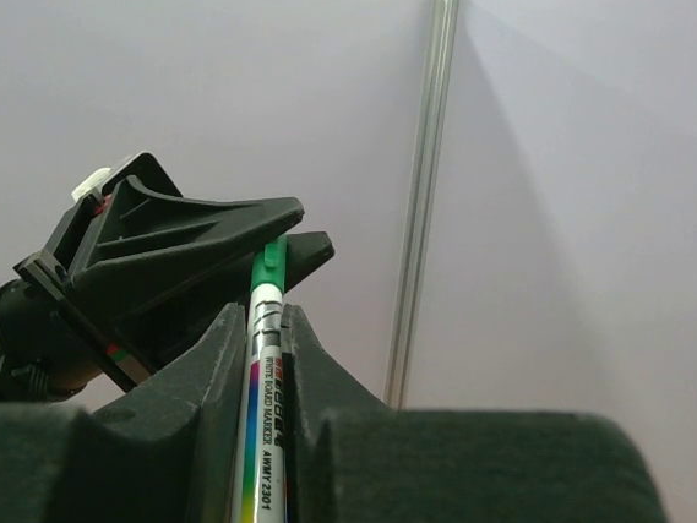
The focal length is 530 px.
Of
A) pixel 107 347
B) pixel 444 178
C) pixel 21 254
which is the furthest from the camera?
pixel 444 178

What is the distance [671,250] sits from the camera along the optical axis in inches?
26.31

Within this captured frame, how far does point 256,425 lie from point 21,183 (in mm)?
605

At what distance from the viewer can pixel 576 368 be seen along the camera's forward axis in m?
0.753

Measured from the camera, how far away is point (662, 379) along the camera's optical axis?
0.677 metres

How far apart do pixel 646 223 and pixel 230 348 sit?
70.0 centimetres

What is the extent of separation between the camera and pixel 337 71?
809 mm

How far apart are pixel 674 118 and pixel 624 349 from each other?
0.943 ft

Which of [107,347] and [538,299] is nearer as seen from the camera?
[107,347]

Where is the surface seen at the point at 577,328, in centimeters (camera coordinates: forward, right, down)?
(75.1, 30.5, 9.0)

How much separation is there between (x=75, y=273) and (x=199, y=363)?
0.105 meters

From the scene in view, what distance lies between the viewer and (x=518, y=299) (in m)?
0.816

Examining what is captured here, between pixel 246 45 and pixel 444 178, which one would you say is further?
pixel 444 178

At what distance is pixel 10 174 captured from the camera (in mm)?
558

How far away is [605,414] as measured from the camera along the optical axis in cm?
72.4

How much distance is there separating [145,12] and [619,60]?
0.609m

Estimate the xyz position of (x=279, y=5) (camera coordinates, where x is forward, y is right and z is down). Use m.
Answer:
(0.737, -0.099, -0.367)

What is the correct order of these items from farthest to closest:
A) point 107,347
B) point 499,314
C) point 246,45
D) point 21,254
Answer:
point 499,314
point 246,45
point 21,254
point 107,347

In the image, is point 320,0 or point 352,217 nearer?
point 320,0

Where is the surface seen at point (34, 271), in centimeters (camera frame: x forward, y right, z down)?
(18.1, -11.5, 0.4)

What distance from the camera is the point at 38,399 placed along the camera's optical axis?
20.6 cm

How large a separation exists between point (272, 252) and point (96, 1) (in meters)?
0.591

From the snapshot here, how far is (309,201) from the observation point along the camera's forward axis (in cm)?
81.4
